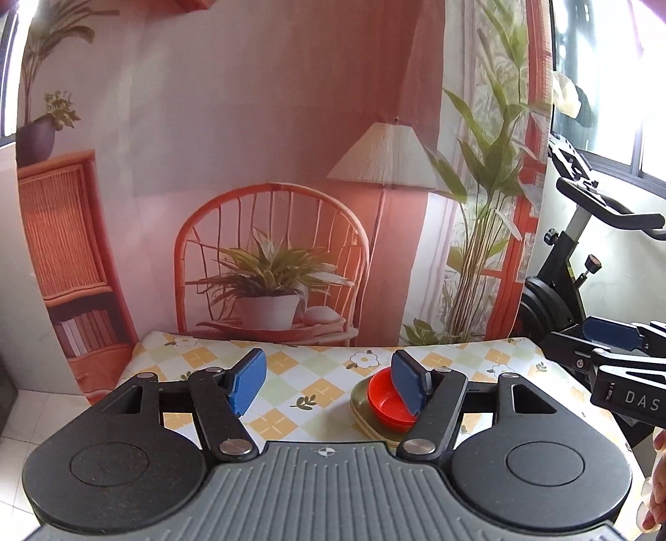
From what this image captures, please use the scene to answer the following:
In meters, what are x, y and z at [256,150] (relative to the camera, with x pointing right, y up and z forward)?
(-0.123, 0.231, 0.508)

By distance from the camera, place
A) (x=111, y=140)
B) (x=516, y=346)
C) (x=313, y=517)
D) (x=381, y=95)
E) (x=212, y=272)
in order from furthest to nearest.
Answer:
(x=516, y=346)
(x=212, y=272)
(x=381, y=95)
(x=111, y=140)
(x=313, y=517)

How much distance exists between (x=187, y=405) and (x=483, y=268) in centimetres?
82.3

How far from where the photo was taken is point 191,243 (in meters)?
0.564

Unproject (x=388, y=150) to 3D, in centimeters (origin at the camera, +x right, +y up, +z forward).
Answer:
(12.2, 25.7, 56.3)

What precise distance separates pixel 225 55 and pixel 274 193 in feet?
0.911

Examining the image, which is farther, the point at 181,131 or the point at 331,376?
the point at 331,376

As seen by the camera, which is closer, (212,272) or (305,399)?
(305,399)

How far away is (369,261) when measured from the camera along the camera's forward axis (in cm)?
69.0

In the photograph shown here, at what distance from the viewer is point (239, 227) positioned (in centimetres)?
57.4

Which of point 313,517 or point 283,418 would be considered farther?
point 283,418

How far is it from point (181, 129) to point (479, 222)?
68.7 centimetres

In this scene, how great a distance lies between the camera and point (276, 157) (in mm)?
522

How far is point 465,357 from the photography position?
0.639 meters

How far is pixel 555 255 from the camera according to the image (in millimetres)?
782

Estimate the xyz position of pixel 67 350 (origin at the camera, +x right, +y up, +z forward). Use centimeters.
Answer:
(-63.2, -16.7, 55.1)

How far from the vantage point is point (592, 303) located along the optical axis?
86.3cm

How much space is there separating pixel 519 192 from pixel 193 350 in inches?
34.46

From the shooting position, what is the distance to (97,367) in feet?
2.024

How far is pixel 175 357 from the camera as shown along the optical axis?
0.568 metres

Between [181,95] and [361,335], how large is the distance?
2.209 ft

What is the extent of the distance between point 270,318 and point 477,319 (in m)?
0.583

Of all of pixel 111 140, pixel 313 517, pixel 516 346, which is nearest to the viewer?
pixel 313 517
